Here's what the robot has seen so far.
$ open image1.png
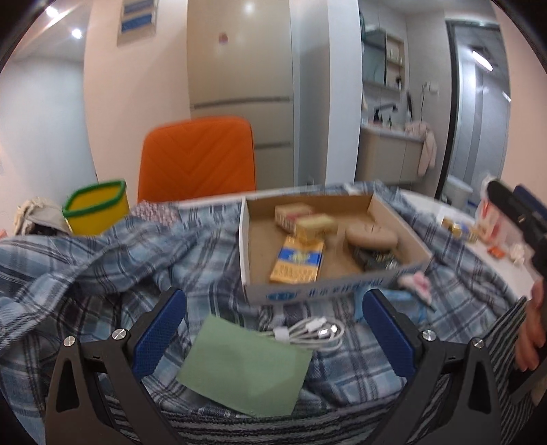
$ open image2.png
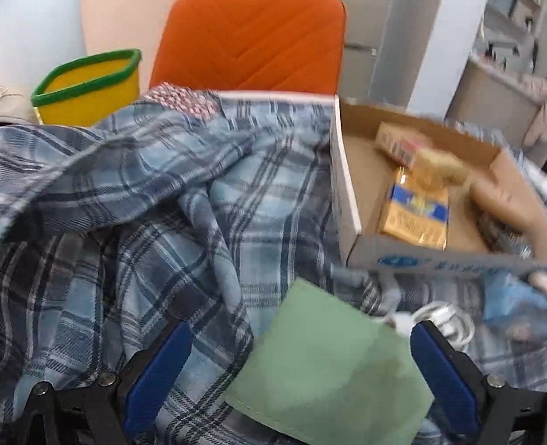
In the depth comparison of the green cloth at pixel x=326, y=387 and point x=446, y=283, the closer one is the green cloth at pixel x=326, y=387.
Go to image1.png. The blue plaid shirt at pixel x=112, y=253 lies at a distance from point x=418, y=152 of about 193.7 centimeters.
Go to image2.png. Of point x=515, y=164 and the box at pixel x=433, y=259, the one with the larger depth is point x=515, y=164.
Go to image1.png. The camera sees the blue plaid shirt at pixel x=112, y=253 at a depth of 18.7 centimeters.
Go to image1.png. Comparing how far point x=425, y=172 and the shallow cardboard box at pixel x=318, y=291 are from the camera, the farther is point x=425, y=172.
